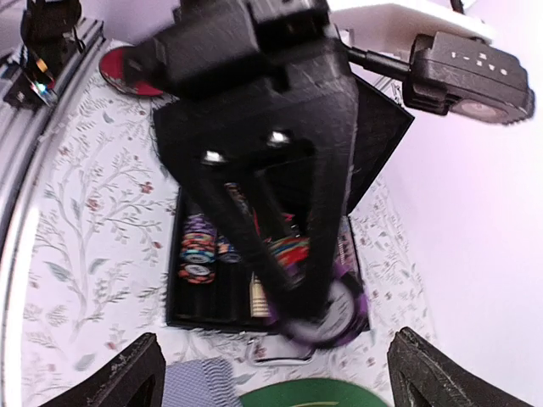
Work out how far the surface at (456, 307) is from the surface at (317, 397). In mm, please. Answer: 368 mm.
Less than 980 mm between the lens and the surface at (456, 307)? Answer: Yes.
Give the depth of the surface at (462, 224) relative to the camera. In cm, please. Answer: 51.8 cm.
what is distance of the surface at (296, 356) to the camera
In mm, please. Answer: 339 mm.
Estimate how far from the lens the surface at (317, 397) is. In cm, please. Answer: 31.8 cm.
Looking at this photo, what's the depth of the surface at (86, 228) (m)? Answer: 0.286 m.
